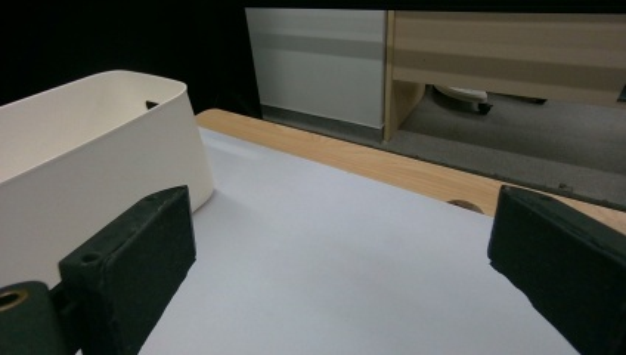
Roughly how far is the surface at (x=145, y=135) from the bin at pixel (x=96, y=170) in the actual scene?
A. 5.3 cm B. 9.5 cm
A

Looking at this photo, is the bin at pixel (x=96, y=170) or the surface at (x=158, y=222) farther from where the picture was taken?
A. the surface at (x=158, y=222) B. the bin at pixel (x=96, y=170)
B

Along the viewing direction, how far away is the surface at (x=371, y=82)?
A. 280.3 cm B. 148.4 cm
B

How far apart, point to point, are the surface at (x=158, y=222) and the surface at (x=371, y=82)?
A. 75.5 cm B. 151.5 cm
B

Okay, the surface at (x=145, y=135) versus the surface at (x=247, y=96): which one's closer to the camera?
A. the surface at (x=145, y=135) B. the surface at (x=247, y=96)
A

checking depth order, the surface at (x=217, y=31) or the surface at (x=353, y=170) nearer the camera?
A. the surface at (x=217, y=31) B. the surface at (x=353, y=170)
B

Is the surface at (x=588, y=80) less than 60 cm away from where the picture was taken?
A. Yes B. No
B

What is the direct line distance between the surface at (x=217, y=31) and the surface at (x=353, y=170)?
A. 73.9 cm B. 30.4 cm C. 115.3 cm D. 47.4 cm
C

